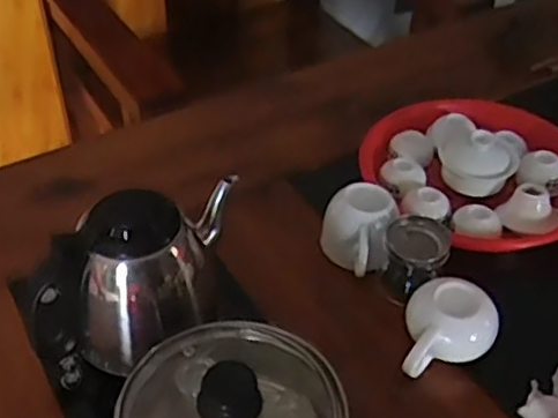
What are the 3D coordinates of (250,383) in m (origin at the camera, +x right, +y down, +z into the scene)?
(-0.020, 0.120, 0.506)

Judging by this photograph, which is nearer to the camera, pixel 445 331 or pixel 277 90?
pixel 445 331

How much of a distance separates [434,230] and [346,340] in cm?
13.5

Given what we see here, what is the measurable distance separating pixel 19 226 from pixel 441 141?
47.5cm

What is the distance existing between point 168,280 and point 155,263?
0.081 feet

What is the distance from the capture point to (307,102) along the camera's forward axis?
0.910m

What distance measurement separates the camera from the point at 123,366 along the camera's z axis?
636 millimetres

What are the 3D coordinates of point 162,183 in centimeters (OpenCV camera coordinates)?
(-14.0, -3.1, 88.7)

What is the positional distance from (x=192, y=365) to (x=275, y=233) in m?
0.246

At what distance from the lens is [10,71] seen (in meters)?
1.626

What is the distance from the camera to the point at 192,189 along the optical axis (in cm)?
89.2

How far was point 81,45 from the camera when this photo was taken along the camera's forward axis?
122.7 centimetres

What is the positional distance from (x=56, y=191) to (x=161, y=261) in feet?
0.942

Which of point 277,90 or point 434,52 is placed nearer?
point 277,90

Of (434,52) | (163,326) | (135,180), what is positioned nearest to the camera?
(163,326)

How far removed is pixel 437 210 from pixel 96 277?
37.0 cm

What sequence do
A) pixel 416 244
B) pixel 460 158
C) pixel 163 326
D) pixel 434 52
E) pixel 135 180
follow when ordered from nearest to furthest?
pixel 163 326, pixel 416 244, pixel 460 158, pixel 135 180, pixel 434 52

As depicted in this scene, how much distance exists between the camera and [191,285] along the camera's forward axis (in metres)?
0.637

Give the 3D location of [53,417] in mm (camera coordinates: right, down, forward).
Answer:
(-190, 175, 618)

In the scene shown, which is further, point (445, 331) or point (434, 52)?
point (434, 52)

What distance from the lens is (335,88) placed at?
105.0cm

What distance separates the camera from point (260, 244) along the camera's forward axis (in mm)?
765

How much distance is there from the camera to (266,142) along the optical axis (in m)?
0.896
